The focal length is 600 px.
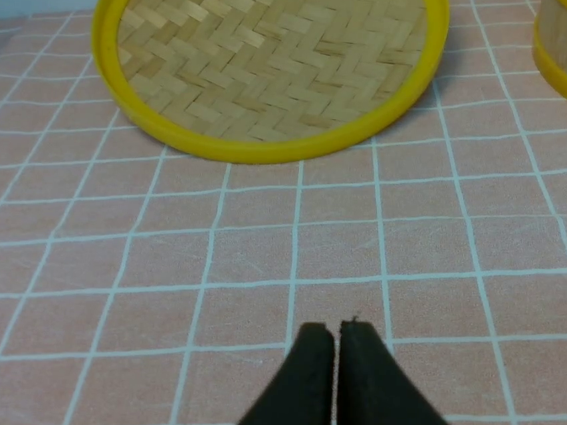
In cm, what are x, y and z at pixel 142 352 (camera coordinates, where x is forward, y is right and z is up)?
(29.6, -6.8, -6.8)

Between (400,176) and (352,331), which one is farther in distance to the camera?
(400,176)

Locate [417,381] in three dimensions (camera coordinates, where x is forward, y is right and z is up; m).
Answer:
(0.265, 0.060, -0.076)

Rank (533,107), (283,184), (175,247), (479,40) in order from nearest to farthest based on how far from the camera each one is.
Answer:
1. (175,247)
2. (283,184)
3. (533,107)
4. (479,40)

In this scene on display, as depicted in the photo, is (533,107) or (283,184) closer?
(283,184)

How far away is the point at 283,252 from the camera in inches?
13.18

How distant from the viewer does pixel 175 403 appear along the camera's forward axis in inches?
10.76

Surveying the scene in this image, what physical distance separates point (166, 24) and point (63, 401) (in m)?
0.300

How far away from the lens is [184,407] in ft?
0.889

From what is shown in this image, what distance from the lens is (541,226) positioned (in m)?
0.324

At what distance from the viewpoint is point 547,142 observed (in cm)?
37.7

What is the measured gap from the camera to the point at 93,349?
301 millimetres

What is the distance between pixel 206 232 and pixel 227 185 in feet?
0.143

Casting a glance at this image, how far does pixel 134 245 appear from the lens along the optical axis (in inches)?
13.92

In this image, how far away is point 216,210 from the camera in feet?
1.210

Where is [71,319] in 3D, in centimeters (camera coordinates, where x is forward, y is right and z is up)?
(31.6, -10.7, -5.5)

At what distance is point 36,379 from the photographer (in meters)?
0.291

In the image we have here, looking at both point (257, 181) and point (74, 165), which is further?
point (74, 165)

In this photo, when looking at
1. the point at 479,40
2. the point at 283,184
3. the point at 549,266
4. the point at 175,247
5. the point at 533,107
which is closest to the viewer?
the point at 549,266

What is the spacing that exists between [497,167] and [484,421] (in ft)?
0.565

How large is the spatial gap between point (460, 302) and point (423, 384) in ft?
0.167

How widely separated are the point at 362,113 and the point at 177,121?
0.417 feet

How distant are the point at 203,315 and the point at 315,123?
0.544 ft
